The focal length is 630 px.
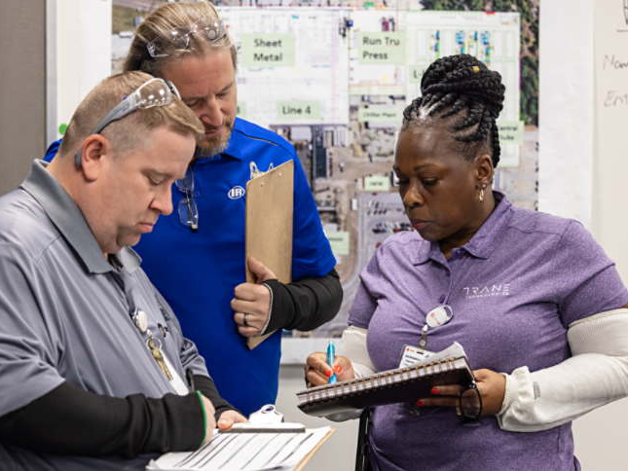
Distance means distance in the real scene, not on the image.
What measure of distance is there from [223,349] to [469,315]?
1.98ft

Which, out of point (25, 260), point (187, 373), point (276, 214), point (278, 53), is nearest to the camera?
point (25, 260)

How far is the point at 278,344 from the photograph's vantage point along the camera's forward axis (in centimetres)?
169

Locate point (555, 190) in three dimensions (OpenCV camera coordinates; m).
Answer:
(0.93, -0.17, 2.44)

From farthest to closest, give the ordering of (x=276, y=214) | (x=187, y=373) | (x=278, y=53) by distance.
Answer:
(x=278, y=53)
(x=276, y=214)
(x=187, y=373)

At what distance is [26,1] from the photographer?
226cm

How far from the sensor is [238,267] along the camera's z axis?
5.05 ft

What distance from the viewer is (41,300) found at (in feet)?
2.94

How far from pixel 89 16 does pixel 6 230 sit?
5.54 feet

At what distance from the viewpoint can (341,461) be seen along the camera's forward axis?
246 cm

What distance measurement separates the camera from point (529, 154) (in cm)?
244

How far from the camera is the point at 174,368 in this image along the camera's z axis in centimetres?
123

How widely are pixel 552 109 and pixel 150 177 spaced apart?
1.84 meters

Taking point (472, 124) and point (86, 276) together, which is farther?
point (472, 124)

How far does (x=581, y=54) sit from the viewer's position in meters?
2.40

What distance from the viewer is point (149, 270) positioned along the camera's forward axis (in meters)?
1.50

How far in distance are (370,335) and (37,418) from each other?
78cm

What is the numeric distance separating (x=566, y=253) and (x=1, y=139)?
1.94 meters

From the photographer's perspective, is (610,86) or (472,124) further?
(610,86)

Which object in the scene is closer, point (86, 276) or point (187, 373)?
point (86, 276)

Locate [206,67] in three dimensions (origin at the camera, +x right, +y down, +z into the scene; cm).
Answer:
(-24, -38, 142)

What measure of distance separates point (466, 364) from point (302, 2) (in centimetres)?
173

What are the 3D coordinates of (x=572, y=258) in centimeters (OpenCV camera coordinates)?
(53, 5, 129)
